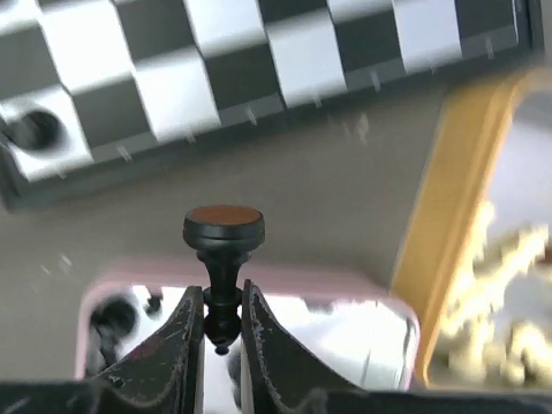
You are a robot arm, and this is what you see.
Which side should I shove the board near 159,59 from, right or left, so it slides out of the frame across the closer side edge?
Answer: Right
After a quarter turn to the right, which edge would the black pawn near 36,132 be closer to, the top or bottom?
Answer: Top
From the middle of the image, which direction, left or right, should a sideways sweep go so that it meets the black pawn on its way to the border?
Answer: Left
